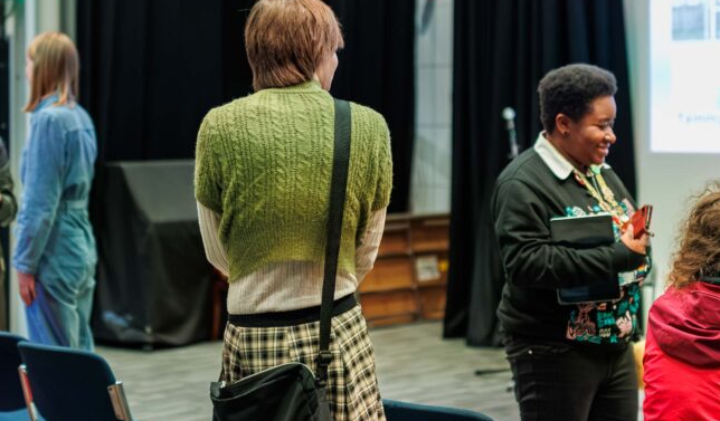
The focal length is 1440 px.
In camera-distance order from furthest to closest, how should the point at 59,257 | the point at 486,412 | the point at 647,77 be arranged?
the point at 647,77 > the point at 486,412 > the point at 59,257

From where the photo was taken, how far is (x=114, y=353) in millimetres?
7831

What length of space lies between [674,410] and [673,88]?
4541 mm

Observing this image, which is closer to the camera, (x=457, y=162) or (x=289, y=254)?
(x=289, y=254)

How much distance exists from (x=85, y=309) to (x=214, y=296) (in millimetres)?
3196

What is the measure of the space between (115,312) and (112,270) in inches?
9.2

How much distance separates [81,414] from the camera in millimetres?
3767

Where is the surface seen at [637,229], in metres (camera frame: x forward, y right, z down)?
(3.21, 0.61, 0.04)

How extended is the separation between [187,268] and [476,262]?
5.42ft

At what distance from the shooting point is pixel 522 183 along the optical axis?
3315 mm

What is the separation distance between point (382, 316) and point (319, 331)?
6222 millimetres

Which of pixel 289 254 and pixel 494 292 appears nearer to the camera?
pixel 289 254

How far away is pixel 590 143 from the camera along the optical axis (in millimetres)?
3317

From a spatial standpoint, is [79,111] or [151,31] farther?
[151,31]

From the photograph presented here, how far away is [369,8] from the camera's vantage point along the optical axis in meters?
9.03

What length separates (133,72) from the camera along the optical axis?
8.37 m

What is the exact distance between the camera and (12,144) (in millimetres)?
8198

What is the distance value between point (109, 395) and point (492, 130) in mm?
4897

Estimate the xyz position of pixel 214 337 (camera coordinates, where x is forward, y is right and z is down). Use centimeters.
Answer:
(821, -83, 73)

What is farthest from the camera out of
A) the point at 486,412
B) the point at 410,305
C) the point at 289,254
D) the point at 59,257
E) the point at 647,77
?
the point at 410,305

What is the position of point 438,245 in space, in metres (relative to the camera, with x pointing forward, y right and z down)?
(9.19, 0.50, 0.22)

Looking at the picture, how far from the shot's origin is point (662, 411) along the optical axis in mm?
2869

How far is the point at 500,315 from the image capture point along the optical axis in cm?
350
